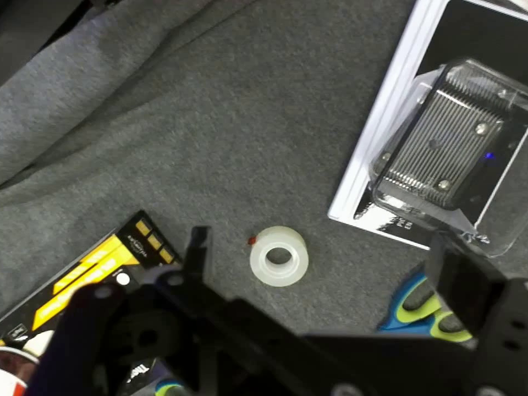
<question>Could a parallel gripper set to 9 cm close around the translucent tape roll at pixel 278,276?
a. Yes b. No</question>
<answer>a</answer>
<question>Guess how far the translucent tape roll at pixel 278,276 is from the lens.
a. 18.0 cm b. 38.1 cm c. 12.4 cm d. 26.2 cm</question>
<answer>b</answer>
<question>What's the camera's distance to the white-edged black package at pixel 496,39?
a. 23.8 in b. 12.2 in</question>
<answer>b</answer>
